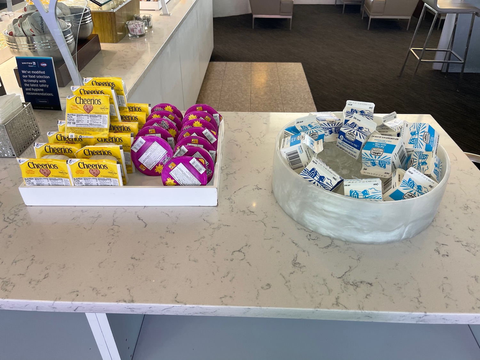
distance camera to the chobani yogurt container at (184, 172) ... 1027 millimeters
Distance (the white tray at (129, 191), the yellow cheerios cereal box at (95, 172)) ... 80 millimeters
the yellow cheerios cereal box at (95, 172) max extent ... 108 millimeters
